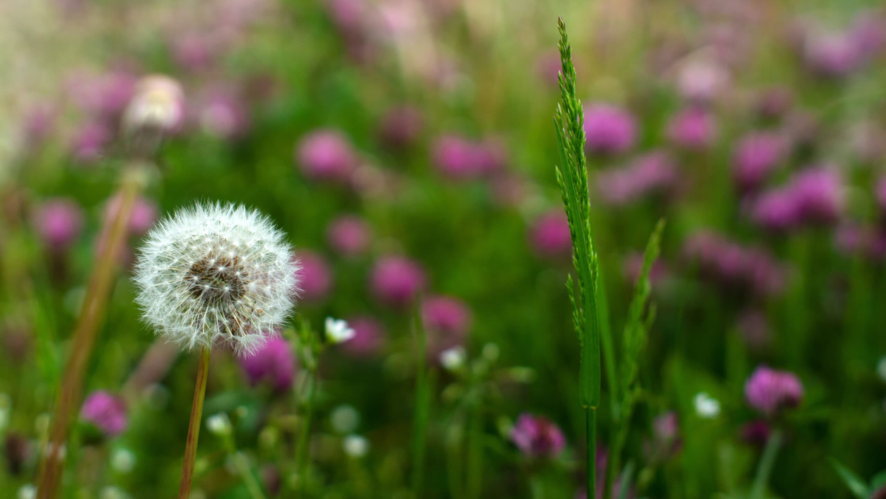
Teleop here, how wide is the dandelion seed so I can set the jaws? 4.5 centimetres
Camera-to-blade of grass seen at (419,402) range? 31.3 centimetres
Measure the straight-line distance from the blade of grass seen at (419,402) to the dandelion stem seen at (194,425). 9.3 centimetres
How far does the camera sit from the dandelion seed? 25.6 centimetres
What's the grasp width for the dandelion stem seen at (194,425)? 0.3 centimetres
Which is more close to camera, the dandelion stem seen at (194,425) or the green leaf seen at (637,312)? the dandelion stem
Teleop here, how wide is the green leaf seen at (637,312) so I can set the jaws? 0.8 centimetres
